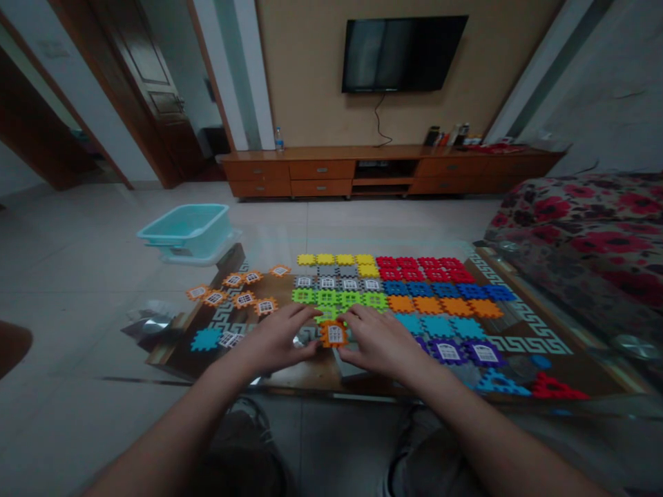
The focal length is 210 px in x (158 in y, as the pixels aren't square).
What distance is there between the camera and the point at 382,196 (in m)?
2.023

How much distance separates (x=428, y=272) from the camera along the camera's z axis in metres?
0.609

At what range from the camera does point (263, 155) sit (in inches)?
74.69

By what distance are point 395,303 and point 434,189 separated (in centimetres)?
176.8

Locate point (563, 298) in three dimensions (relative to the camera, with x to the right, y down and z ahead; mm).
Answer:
(937, 270, 981)

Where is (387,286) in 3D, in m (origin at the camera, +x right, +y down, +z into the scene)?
(0.135, 0.124, 0.549)

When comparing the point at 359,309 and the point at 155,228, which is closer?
the point at 359,309

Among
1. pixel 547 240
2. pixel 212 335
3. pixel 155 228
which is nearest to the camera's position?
pixel 212 335

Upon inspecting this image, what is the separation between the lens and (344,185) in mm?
1805

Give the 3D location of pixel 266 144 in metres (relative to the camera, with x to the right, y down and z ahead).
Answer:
(-0.566, -1.196, 1.795)

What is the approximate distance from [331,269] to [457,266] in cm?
35.2

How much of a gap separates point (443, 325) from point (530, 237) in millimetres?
917

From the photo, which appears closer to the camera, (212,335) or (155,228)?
(212,335)

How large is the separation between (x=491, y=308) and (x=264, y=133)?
6.876 feet

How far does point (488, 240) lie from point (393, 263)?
973 millimetres

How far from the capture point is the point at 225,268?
731 millimetres

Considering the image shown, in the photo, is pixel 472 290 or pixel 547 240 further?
pixel 547 240

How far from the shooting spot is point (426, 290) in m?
0.548

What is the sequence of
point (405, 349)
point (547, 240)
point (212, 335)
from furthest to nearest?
point (547, 240)
point (212, 335)
point (405, 349)

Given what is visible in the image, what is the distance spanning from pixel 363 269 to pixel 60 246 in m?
2.263

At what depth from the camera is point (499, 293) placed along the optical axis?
54.6 cm

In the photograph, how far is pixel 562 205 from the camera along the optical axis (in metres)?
0.958

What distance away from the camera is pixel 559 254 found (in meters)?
0.941
